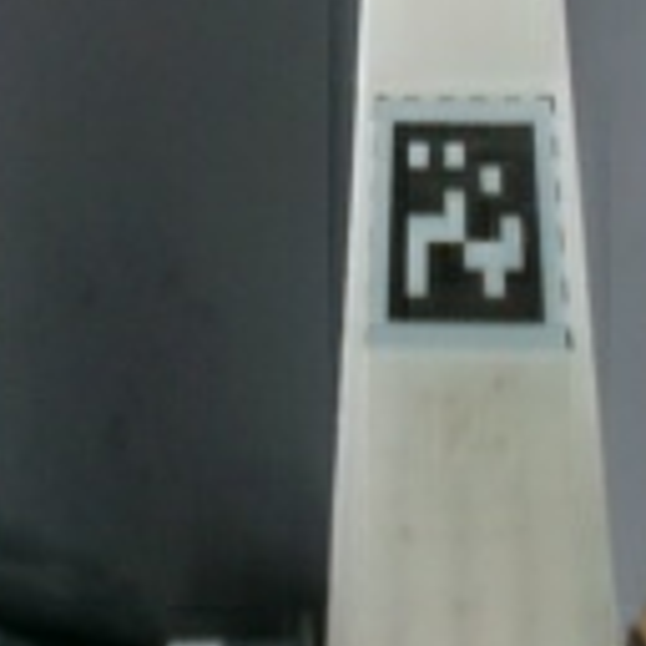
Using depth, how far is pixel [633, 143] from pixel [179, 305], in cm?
Somewhere around 18.5 centimetres.
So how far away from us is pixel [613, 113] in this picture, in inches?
Close to 10.9 inches.
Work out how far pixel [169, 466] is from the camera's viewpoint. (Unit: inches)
The depth is 15.5 inches.
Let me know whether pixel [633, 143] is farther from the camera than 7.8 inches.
Yep.
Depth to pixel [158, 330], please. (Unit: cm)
Looks like 34.7 centimetres.
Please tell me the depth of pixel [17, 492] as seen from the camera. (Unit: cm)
It's 41.0 centimetres away.
